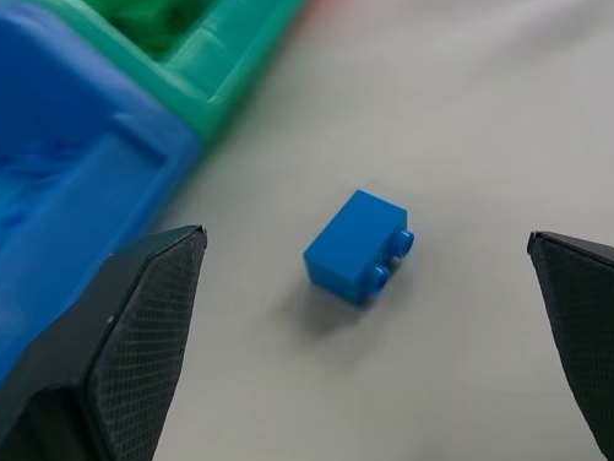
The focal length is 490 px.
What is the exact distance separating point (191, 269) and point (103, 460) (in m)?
0.038

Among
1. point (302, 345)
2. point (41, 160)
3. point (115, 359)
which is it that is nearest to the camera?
point (115, 359)

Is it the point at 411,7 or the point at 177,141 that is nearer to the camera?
the point at 177,141

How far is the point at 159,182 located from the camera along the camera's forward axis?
0.161 meters

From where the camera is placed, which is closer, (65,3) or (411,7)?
(65,3)

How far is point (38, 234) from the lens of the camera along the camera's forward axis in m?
0.134

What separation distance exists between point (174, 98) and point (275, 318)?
0.085 metres

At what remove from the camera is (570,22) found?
0.693 feet

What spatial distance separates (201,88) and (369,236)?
85 millimetres

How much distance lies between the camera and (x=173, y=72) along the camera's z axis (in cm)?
17.4

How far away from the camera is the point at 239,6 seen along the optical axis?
0.202 metres

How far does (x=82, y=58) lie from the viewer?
6.41 inches

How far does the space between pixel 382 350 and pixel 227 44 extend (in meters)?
0.134

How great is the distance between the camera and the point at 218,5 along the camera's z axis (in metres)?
0.197

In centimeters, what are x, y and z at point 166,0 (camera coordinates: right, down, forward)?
(-7.3, -12.0, 25.0)

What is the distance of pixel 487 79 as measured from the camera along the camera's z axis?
0.199m

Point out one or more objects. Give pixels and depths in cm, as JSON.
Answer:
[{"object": "blue block", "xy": [359, 245], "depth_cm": 14.7}]

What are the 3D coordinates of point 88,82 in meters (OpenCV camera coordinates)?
(-0.072, -0.049, 0.162)
